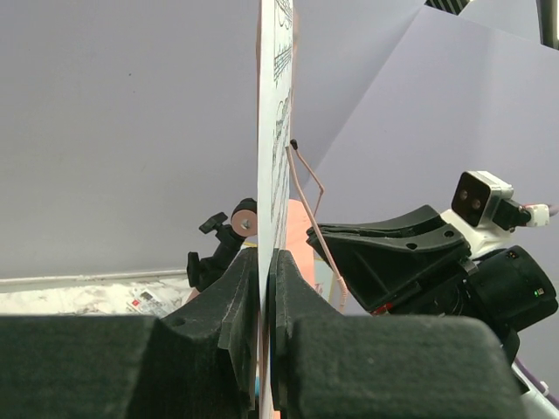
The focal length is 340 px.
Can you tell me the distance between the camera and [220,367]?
6.1cm

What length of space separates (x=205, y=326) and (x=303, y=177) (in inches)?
39.30

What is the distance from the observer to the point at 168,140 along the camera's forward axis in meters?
0.693

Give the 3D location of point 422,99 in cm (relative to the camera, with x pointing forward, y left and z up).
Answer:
(84.6, -34.8, 28.5)

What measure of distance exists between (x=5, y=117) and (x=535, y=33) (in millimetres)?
1464

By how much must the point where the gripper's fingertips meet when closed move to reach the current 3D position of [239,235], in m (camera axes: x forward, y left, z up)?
(0.205, 0.037, -0.003)

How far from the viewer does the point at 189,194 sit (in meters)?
0.830

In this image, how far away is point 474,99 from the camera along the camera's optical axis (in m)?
0.766

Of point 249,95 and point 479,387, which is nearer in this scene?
point 479,387

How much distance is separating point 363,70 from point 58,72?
2.247 ft

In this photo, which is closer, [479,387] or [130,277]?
[479,387]

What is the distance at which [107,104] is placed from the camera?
579 mm

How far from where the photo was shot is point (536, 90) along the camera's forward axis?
2.259ft

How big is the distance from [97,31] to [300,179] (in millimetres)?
663

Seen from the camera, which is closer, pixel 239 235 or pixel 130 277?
pixel 239 235

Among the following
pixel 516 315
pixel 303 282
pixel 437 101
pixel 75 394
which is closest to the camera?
pixel 75 394

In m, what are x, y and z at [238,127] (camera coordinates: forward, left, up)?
(0.769, 0.098, 0.195)

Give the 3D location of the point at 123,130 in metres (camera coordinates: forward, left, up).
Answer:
(0.626, 0.292, 0.153)

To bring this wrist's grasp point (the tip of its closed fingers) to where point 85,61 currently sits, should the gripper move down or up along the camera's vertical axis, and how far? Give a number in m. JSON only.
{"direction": "up", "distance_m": 0.251}

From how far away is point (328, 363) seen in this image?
3.2 centimetres

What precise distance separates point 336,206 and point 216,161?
39.1 cm

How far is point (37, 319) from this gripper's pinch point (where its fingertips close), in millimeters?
117

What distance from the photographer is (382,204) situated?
0.917 metres

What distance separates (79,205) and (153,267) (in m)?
0.305

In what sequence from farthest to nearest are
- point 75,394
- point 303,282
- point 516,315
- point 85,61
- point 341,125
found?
point 341,125, point 85,61, point 516,315, point 303,282, point 75,394

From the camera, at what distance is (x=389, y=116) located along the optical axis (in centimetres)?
90.7

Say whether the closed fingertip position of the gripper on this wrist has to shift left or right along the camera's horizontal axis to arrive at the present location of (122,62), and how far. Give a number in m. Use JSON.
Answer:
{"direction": "left", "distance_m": 0.250}
